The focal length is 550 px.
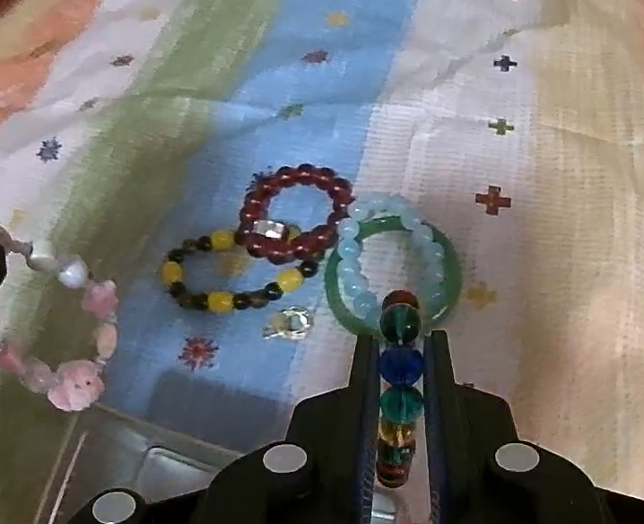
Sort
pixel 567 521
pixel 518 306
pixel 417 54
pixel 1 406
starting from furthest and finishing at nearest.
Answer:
1. pixel 417 54
2. pixel 1 406
3. pixel 518 306
4. pixel 567 521

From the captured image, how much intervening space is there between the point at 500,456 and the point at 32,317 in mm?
324

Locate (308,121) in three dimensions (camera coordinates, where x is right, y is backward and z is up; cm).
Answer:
(-1.0, -36.2, 9.3)

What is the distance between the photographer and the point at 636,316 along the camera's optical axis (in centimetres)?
25.2

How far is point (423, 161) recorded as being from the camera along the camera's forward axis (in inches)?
12.81

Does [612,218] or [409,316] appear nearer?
[409,316]

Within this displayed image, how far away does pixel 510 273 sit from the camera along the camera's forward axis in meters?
0.278

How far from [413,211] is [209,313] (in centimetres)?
12.7

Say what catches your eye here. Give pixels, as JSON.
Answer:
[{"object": "pink bead bracelet", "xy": [53, 327]}, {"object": "small silver ring", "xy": [291, 325]}]

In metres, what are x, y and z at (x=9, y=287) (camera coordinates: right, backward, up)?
(-0.217, -0.338, -0.021)

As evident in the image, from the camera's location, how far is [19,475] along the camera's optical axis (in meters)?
0.266

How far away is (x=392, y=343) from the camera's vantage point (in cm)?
12.5

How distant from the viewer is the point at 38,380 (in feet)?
0.432

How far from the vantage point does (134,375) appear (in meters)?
0.293

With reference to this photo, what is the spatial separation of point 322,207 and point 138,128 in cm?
16.8

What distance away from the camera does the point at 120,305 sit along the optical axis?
318 millimetres

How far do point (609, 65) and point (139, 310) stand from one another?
35.2cm

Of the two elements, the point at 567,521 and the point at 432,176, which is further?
the point at 432,176
